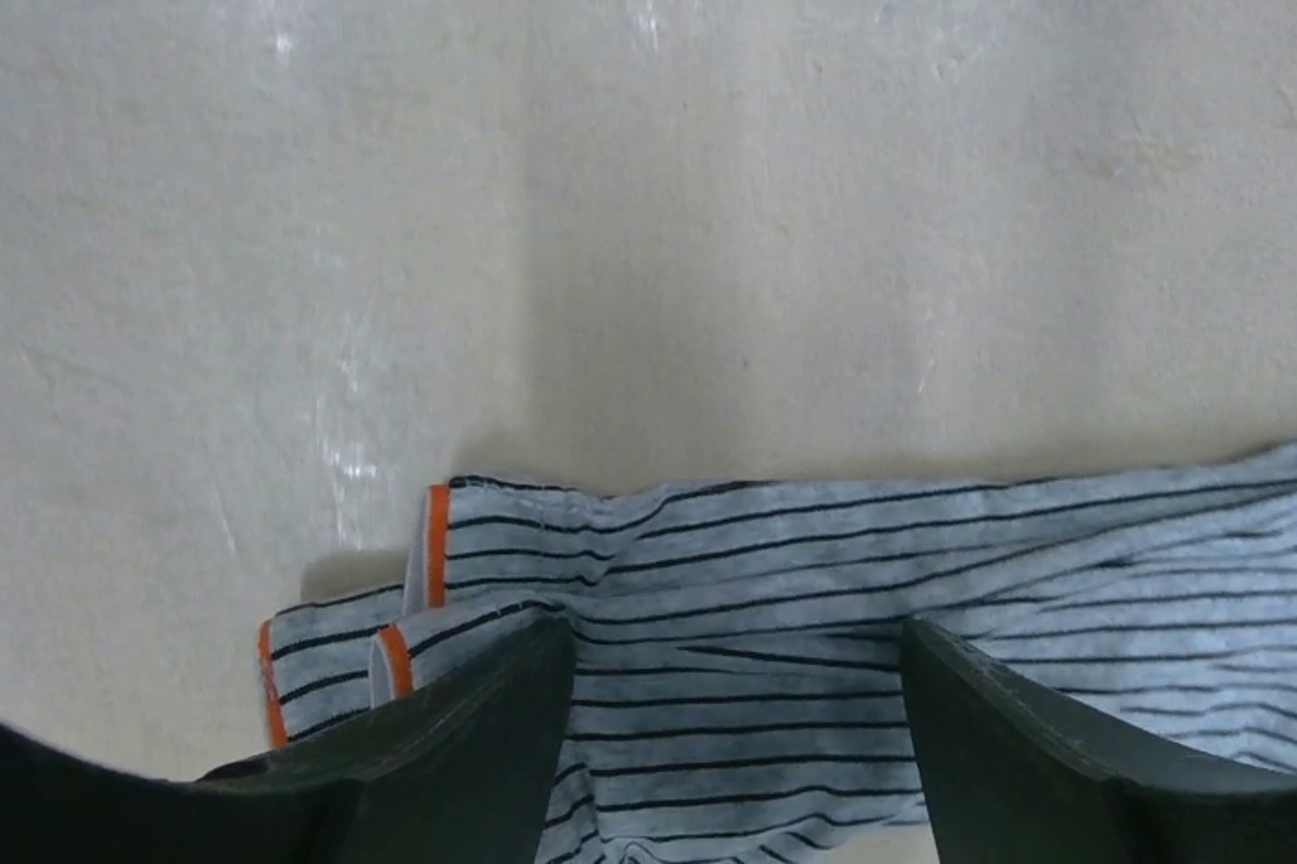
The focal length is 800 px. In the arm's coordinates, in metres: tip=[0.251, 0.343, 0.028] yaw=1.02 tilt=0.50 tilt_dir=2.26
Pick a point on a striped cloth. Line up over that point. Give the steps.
Striped cloth: pixel (1259, 601)
Going straight down, the gripper lands at: (725, 612)
Offset right in the picture ≈ 0.108 m
Offset up in the picture ≈ -0.002 m
Picture right, in the arm's axes = (cos(yaw), sin(yaw)) = (cos(1.02), sin(1.02)) = (0.523, 0.852)
Picture up, in the arm's axes = (-sin(yaw), cos(yaw)) = (-0.852, 0.523)
Move = offset right × picture right + offset up × picture up = 0.108 × (0.523, 0.852) + (-0.002) × (-0.852, 0.523) = (0.058, 0.091) m
Goal = tip + move = (0.251, 0.343) + (0.058, 0.091) = (0.309, 0.434) m
Length of the move = √(0.058² + 0.091²) = 0.108 m
Lined up to begin with (within 0.02 m)? 0.108 ≥ 0.02, so no
